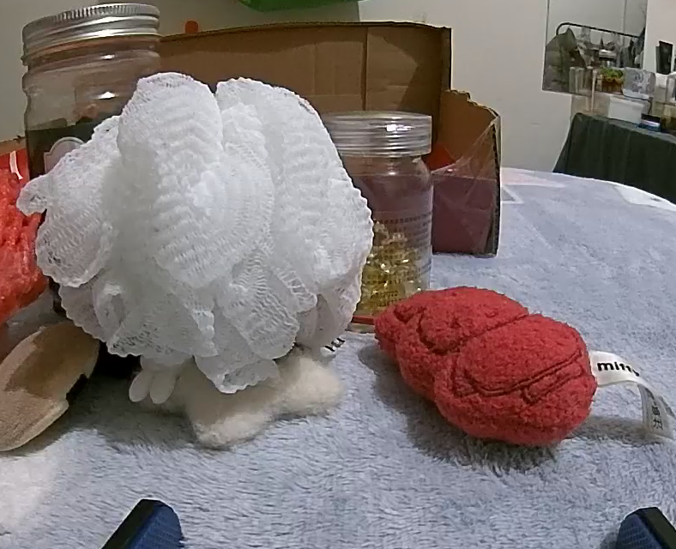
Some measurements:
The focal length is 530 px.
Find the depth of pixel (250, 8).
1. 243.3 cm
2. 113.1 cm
2
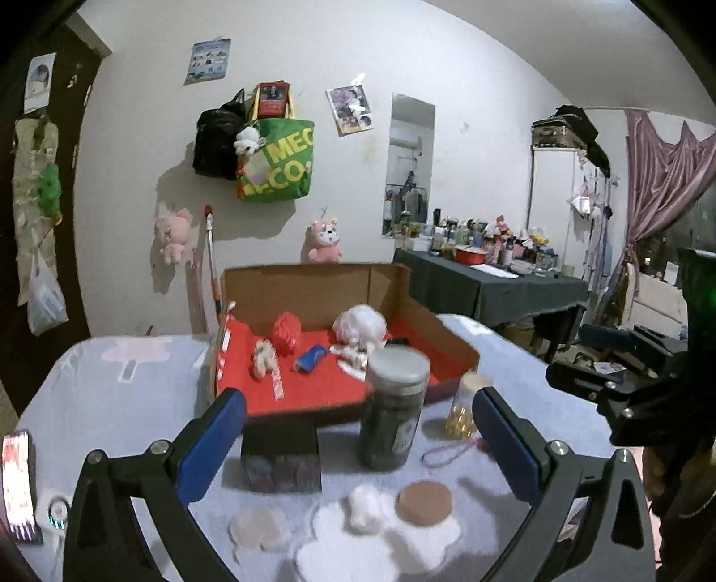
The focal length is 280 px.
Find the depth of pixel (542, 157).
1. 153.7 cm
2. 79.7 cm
1
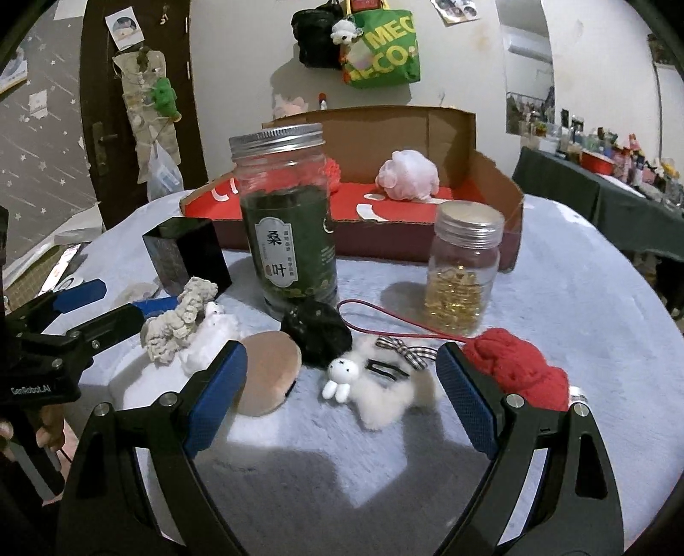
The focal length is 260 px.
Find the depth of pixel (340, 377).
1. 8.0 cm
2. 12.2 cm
2
